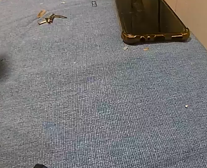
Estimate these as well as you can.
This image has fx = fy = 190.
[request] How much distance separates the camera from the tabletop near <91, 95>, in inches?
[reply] It's roughly 6.1 in from the lens.
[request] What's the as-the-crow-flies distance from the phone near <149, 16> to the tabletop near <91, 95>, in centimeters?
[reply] Roughly 14.2 cm.
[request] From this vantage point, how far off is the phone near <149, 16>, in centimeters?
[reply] Close to 23.2 cm.
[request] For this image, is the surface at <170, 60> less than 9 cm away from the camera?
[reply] no
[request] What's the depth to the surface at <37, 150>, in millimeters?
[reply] Approximately 122 mm.
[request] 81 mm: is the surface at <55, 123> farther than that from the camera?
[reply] yes
